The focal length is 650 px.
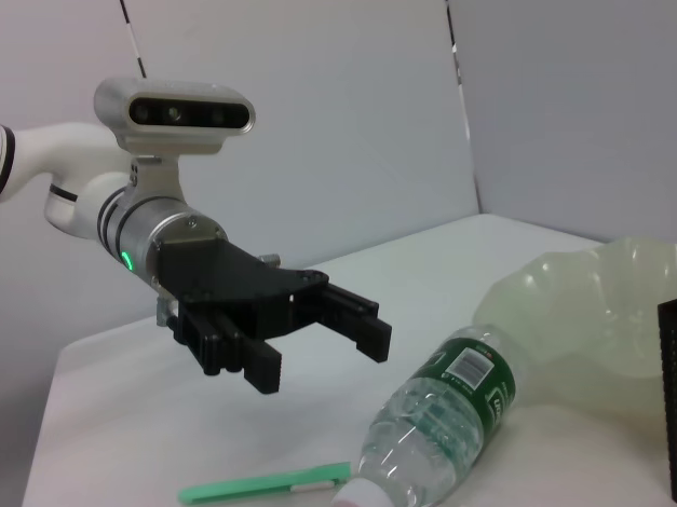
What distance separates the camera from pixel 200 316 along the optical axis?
33.1 cm

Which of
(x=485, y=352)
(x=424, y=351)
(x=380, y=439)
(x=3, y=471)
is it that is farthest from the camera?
(x=3, y=471)

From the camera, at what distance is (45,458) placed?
538 mm

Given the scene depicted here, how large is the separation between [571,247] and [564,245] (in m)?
0.01

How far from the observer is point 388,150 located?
0.89 meters

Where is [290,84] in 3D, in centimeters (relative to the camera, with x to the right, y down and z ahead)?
(-6.1, -21.6, 83.8)

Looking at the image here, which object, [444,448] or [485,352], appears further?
[485,352]

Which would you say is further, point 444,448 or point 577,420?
point 577,420

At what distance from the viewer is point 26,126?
0.76m

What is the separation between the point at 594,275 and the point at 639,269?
0.04 meters

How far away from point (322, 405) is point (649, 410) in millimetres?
235

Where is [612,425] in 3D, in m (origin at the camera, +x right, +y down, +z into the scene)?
(0.172, 0.108, 0.413)

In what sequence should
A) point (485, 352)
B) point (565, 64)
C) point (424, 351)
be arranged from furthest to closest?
point (565, 64), point (424, 351), point (485, 352)

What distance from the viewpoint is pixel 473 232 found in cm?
86.8

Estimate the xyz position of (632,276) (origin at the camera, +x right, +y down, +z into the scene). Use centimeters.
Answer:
(23.6, 1.9, 52.9)

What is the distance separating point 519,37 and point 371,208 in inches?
11.41

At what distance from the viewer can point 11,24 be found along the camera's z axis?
740mm

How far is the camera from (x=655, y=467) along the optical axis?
14.44 inches

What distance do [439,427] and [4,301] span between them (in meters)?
0.63

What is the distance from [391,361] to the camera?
56.3 cm

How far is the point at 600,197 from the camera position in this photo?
2.322ft

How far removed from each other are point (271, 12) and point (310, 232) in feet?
0.93

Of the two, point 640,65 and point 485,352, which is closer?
point 485,352
